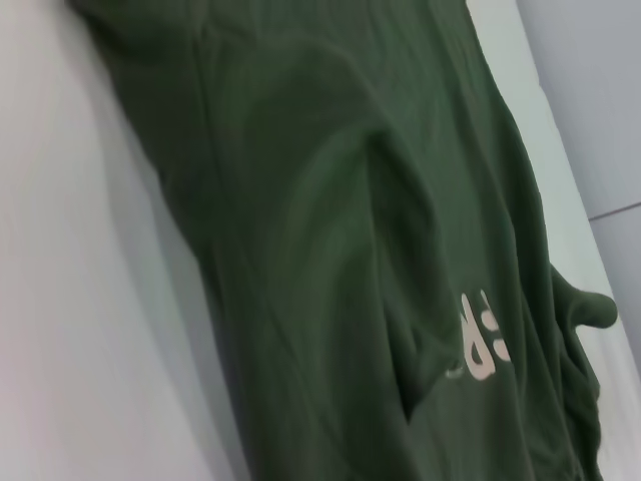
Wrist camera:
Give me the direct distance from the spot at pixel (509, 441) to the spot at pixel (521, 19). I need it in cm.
74.4
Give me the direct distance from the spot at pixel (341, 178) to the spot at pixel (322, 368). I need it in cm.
6.4
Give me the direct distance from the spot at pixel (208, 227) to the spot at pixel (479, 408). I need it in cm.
22.3
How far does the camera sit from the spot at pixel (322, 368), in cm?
20.2
